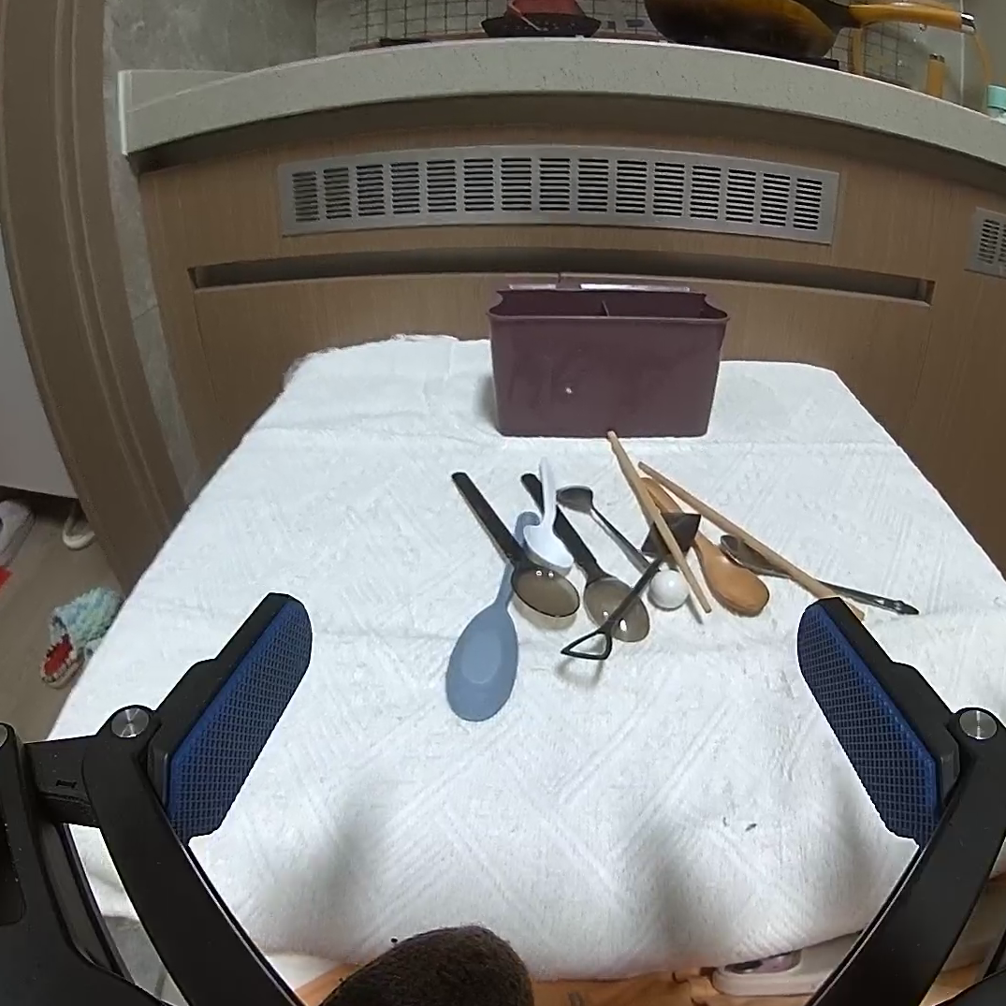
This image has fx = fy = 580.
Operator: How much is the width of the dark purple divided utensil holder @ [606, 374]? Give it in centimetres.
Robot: ~18.0 centimetres
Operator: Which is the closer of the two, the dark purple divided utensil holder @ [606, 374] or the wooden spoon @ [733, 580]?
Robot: The wooden spoon
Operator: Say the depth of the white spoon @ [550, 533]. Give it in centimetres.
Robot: ~36.0 centimetres
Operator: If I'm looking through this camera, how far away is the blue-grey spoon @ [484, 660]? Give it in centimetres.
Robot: ~26.3 centimetres
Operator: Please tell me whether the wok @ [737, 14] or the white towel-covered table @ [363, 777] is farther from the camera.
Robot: The wok
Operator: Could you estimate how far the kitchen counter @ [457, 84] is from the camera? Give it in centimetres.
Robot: ~46.3 centimetres
